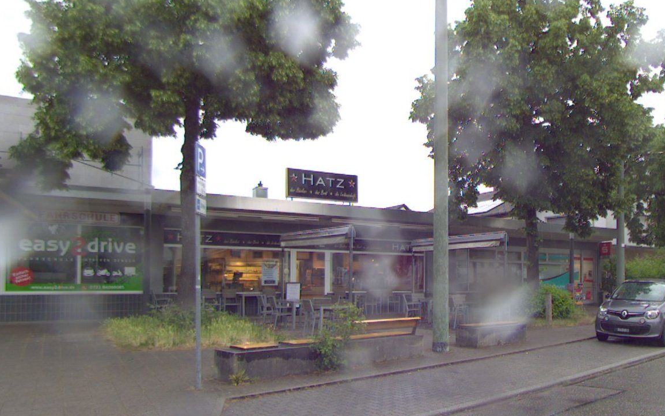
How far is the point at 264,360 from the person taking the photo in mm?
8352

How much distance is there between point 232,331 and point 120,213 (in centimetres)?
796

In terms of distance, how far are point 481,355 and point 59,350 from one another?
25.8ft

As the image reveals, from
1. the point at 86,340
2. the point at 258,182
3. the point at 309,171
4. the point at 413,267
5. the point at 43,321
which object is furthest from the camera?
the point at 258,182

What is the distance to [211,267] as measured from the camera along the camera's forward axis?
25907mm

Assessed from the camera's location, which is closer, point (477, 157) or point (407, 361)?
point (407, 361)

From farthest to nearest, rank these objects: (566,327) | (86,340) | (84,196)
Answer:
(84,196) > (566,327) > (86,340)

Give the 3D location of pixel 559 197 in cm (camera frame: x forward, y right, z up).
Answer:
(1888, 784, 39)

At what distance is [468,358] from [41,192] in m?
13.3

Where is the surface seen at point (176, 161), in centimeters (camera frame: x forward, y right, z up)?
(1454, -372, 106)

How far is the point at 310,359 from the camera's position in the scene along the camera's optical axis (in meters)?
8.87

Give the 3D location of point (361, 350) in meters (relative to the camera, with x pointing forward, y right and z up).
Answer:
(9.62, 0.50, -2.35)

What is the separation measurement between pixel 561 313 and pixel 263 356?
512 inches

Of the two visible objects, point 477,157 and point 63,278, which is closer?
point 63,278

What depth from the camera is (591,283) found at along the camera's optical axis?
28323 millimetres

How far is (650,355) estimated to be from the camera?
1073 cm

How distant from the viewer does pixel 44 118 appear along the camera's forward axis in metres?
12.1

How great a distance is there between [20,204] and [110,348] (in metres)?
8.85

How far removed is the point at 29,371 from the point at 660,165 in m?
23.0

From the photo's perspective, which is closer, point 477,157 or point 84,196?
point 84,196

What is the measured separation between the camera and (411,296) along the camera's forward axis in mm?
19449

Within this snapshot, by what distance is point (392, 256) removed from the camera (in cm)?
2633

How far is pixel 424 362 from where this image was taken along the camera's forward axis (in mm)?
9505
